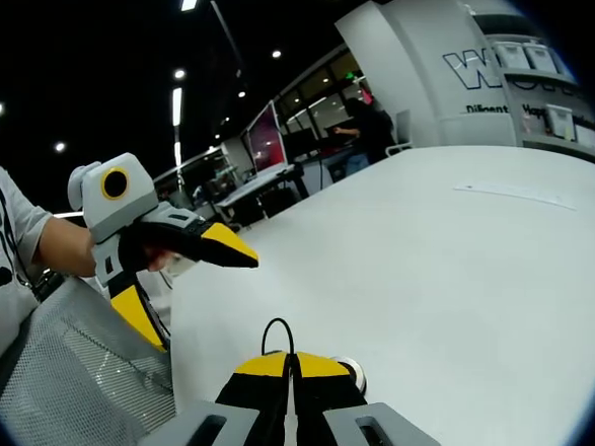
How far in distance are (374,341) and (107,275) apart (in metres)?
0.22

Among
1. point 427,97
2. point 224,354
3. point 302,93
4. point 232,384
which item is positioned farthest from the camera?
point 302,93

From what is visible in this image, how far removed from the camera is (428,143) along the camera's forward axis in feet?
6.17

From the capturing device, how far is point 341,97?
121.46 inches

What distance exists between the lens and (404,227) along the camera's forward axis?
1.004ft

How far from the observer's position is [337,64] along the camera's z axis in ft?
8.97

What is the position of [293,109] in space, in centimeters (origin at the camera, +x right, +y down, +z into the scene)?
(-6.5, -222.8, 380.5)

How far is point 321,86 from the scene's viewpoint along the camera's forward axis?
3.21m

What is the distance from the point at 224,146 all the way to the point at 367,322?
5.20 m

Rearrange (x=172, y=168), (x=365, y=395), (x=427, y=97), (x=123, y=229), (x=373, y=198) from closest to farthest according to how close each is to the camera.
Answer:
(x=365, y=395) < (x=123, y=229) < (x=373, y=198) < (x=427, y=97) < (x=172, y=168)

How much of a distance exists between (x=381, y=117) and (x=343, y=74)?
1.55m

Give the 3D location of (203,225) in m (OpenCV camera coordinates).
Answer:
(-0.075, 0.001, 0.160)

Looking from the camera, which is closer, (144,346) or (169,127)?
(144,346)

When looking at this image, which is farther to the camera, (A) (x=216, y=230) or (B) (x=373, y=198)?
(B) (x=373, y=198)

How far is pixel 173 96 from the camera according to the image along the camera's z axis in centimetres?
204.0

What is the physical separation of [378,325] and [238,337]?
15.6 centimetres

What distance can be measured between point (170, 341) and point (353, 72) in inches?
143.79

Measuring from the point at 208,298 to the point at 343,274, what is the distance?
0.23 metres

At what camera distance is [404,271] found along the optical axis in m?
0.22

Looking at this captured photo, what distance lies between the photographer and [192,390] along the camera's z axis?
0.498 feet

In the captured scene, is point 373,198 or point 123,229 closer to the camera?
point 123,229

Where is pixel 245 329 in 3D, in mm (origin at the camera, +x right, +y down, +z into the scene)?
(-61, 125, 225)

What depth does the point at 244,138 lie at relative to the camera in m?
4.79
